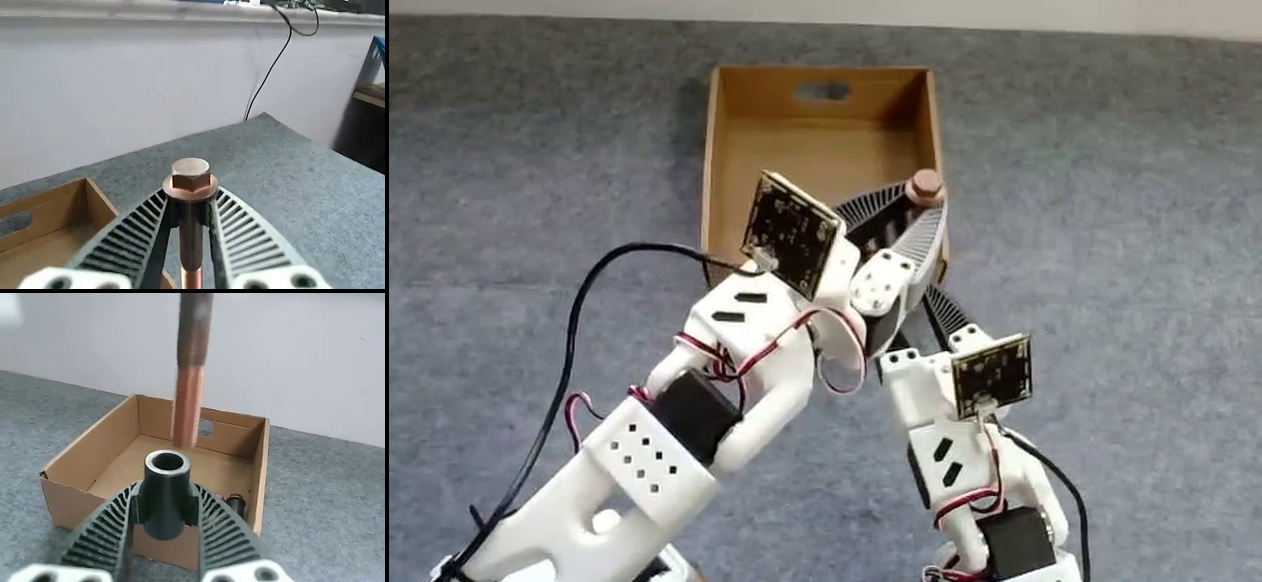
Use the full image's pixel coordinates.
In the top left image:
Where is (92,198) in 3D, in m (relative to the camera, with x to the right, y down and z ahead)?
(-0.114, 0.062, 0.340)

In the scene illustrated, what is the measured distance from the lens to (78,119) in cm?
43.9

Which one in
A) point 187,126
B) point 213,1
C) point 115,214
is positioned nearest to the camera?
point 115,214

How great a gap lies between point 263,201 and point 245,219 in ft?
1.179

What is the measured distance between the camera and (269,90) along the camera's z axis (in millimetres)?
714

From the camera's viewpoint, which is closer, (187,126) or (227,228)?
(227,228)

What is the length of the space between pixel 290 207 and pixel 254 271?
38.7 cm

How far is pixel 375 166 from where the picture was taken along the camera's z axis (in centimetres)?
126.8

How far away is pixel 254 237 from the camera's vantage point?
0.295 feet

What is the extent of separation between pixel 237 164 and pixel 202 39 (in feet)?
0.752

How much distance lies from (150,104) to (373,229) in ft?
1.287

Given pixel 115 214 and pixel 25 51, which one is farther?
pixel 25 51

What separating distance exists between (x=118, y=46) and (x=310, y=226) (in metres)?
0.372

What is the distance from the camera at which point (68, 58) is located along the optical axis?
39.5 cm

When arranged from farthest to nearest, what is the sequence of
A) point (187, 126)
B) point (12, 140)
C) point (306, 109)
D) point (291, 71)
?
point (306, 109)
point (291, 71)
point (187, 126)
point (12, 140)

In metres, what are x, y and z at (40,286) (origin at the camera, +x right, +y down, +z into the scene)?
(-0.036, 0.033, 0.070)

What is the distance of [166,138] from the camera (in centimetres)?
56.8

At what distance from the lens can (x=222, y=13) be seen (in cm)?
50.9

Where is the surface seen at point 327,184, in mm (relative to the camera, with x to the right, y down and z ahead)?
(230, 69, 501)

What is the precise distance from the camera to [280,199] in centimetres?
44.9

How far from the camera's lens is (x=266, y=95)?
72.0 cm

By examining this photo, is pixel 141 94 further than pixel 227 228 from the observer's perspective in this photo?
Yes

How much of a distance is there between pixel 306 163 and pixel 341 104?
578 mm
